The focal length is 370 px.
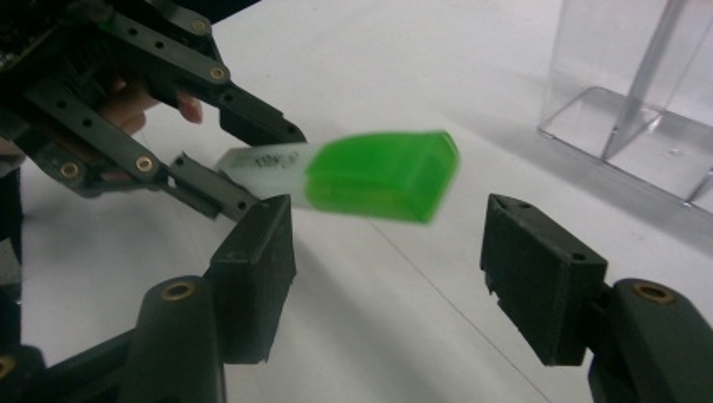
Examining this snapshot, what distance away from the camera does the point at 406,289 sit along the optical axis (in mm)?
180

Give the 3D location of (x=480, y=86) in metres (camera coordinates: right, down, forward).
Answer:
(0.090, -0.083, 0.263)

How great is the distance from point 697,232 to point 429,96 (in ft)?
0.561

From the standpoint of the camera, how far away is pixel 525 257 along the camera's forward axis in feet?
0.267

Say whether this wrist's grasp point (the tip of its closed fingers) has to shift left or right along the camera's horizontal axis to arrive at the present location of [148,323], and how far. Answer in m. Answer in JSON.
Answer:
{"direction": "left", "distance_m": 0.042}

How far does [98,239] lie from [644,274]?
0.319m

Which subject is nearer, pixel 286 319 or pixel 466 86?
pixel 286 319

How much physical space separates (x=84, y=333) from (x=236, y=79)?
0.793ft

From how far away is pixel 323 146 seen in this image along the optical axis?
0.119 meters

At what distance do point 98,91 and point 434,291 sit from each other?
0.179 meters

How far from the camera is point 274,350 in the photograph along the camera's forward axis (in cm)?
17.5

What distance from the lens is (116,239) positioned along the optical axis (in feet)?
0.812

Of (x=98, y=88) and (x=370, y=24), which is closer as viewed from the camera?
(x=98, y=88)

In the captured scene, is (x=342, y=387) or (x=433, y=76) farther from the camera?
(x=433, y=76)

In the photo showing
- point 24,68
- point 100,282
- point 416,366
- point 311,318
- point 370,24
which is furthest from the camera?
point 370,24

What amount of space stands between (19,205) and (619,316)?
0.389 metres

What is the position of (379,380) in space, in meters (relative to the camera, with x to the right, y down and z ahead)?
(0.010, 0.078, 0.157)

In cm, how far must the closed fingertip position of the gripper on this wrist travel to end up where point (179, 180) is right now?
7.6

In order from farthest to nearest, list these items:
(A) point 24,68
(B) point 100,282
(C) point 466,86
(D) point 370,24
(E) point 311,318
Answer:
(D) point 370,24 → (C) point 466,86 → (B) point 100,282 → (E) point 311,318 → (A) point 24,68

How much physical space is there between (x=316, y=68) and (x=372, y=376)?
0.265 meters

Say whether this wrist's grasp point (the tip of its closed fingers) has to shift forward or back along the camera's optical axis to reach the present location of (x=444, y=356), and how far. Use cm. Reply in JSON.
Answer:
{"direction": "forward", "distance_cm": 4.5}

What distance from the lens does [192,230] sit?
23.7 cm

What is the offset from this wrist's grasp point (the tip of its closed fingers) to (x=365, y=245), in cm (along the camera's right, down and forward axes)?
(-0.3, 1.8, 8.9)

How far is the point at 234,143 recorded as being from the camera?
0.286 metres

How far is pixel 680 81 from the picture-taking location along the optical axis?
148 mm

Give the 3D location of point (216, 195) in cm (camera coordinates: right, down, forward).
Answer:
(-5.1, -0.2, 13.2)

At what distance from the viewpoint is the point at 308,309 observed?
7.27 inches
